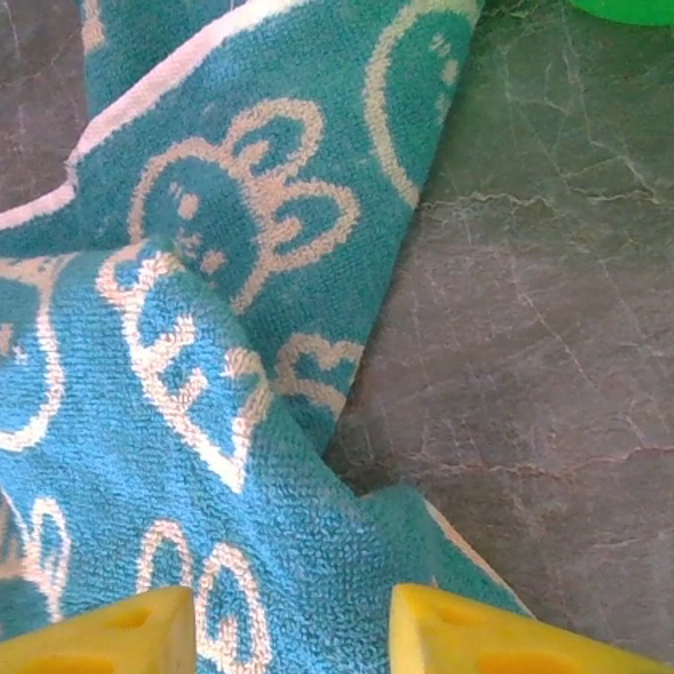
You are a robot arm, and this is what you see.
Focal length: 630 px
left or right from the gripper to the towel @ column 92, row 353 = left
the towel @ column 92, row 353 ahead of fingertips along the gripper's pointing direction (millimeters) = 55
